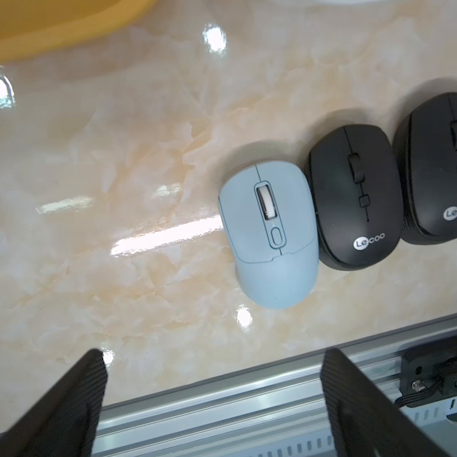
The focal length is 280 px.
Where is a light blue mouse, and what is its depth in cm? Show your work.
Pixel: (267, 211)
Edge pixels: (255, 165), (293, 305)
Size in the image = √((293 - 255)² + (305 - 165)²) = 145 px
Real size ≈ 9.3 cm
Distance from the camera = focal length × real size / size in the image = 280 × 9.3 / 145 = 18.0 cm
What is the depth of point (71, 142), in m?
0.169
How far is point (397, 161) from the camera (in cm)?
18.4
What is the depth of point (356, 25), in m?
0.163
